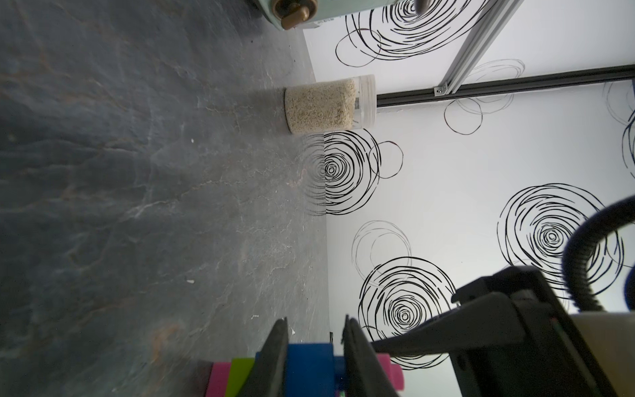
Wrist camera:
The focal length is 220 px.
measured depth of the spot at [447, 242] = 70.3cm.
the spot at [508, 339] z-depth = 10.5cm.
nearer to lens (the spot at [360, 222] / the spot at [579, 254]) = The spot at [579, 254].
